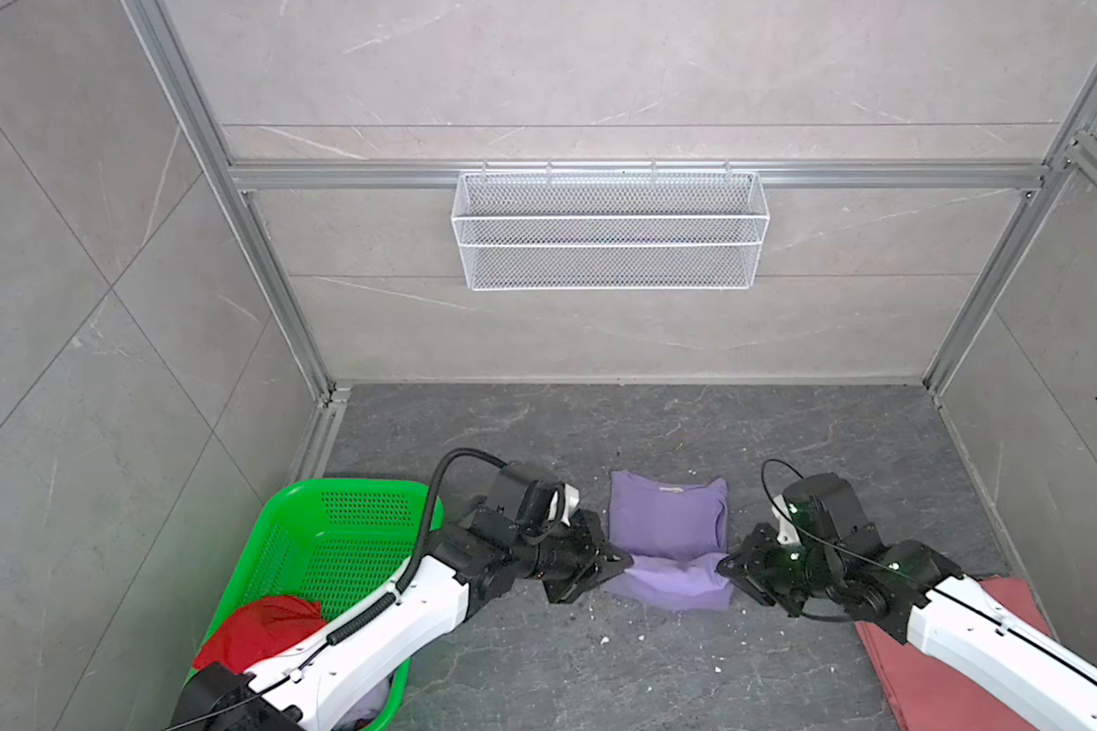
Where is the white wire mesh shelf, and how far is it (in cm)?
(724, 232), 90.3 cm
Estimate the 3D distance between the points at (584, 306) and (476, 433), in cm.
29.8
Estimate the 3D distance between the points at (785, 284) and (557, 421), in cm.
46.3
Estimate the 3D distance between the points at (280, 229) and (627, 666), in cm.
85.0
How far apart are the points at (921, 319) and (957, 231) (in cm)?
17.5
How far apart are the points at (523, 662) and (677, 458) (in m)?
0.431
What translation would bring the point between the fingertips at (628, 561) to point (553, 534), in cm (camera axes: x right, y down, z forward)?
-8.6, -4.7, -8.7
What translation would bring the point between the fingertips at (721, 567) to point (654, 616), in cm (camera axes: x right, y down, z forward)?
-7.4, 9.6, 12.2
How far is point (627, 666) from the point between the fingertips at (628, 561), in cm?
18.8
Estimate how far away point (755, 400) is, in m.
1.205
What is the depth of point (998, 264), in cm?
104.0
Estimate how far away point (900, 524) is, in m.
1.036
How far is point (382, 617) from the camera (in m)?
0.512
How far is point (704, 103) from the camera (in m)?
0.866
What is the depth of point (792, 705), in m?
0.855
